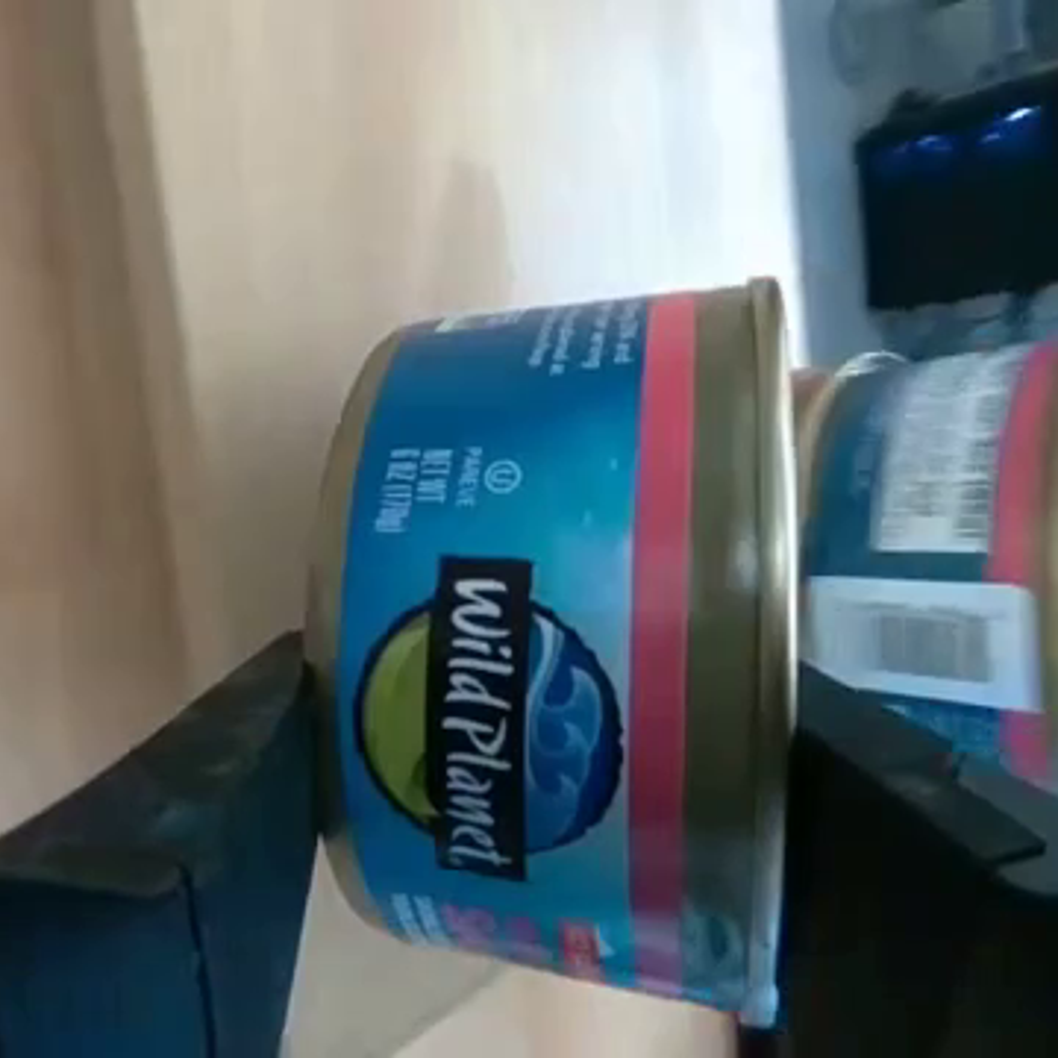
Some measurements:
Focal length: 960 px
the Wild Planet tin at (551, 621) width across: 43 millimeters
the Wild Planet tin at (551, 621) end-to-end length: 66 millimeters
